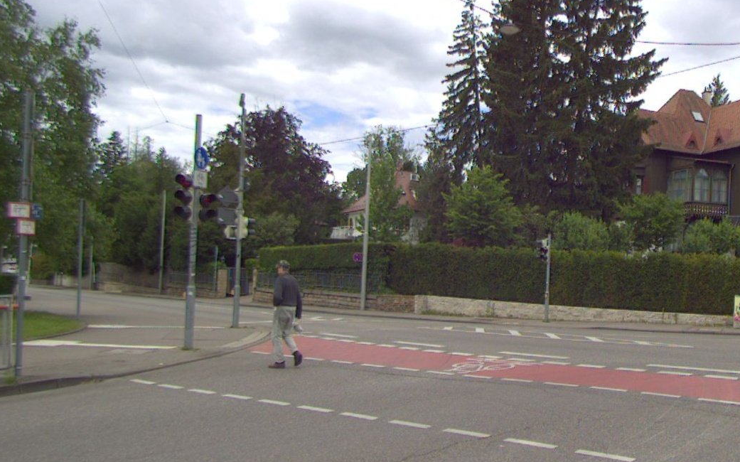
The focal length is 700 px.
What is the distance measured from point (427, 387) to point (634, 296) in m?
20.4

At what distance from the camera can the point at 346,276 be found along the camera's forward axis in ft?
121

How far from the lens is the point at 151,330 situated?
16.2 metres

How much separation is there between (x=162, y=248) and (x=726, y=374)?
192 ft

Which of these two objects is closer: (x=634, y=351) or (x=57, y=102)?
(x=634, y=351)

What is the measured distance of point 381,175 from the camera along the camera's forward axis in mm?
61156

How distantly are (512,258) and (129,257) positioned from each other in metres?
48.3

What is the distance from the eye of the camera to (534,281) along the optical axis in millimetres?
29276

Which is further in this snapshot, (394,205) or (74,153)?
(394,205)

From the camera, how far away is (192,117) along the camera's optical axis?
13879 mm

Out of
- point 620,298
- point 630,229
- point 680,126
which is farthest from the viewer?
point 680,126

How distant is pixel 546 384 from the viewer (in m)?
8.65

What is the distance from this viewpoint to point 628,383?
8.64 meters

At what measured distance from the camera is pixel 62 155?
21.9 m

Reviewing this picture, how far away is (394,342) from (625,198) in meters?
30.9

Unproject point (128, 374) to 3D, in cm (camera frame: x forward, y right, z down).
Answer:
(1042, -335, 196)

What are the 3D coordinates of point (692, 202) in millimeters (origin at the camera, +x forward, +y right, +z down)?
(48717, 23666, -2105)

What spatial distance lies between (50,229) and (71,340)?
741 cm

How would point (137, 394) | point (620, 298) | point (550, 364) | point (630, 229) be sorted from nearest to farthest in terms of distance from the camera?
point (137, 394)
point (550, 364)
point (620, 298)
point (630, 229)

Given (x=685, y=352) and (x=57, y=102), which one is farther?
(x=57, y=102)

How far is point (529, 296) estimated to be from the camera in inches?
1161

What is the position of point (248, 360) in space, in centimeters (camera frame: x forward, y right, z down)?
(1161, -191, 202)

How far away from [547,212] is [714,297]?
16.2m
